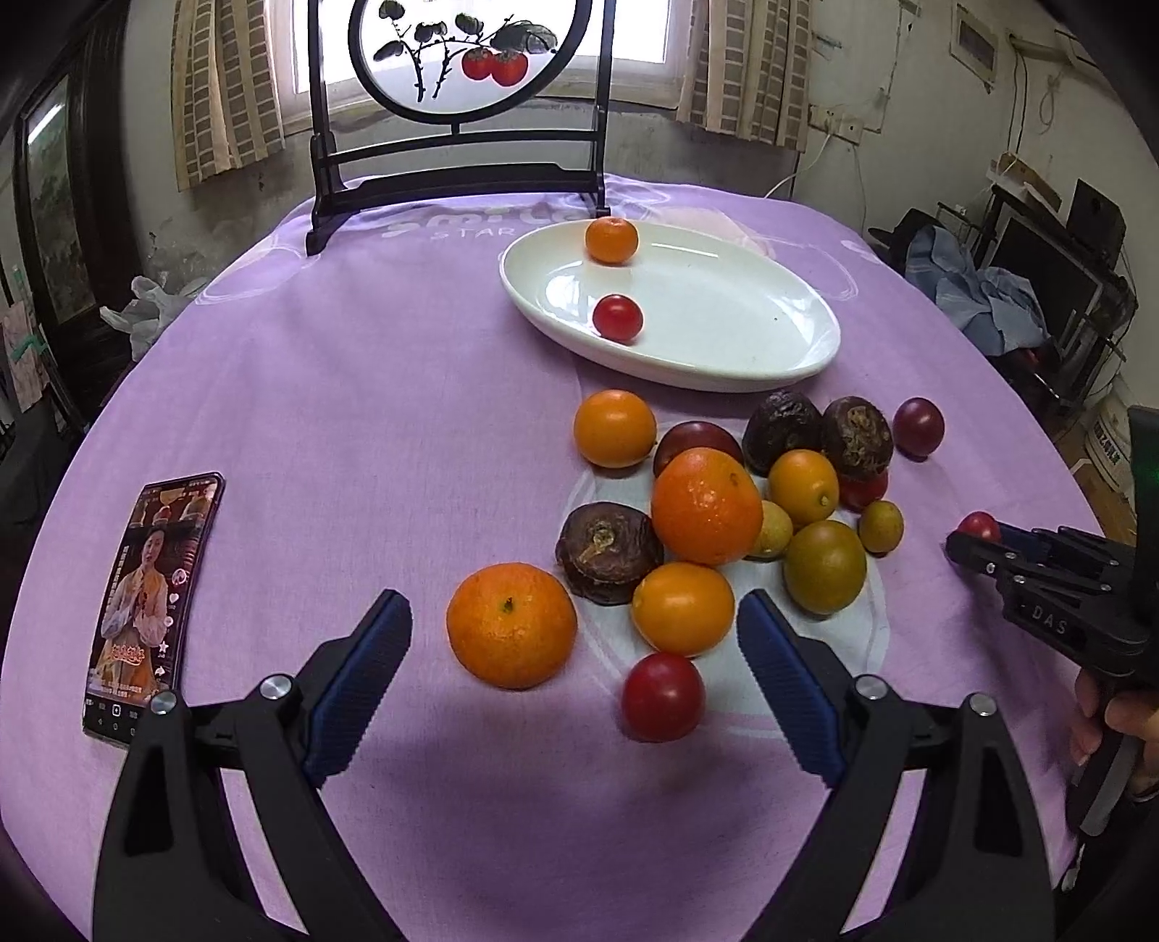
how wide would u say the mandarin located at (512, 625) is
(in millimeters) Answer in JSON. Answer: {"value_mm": 44}
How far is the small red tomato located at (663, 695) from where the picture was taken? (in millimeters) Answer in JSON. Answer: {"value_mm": 127}
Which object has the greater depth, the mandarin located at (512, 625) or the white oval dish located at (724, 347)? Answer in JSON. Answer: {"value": "white oval dish"}
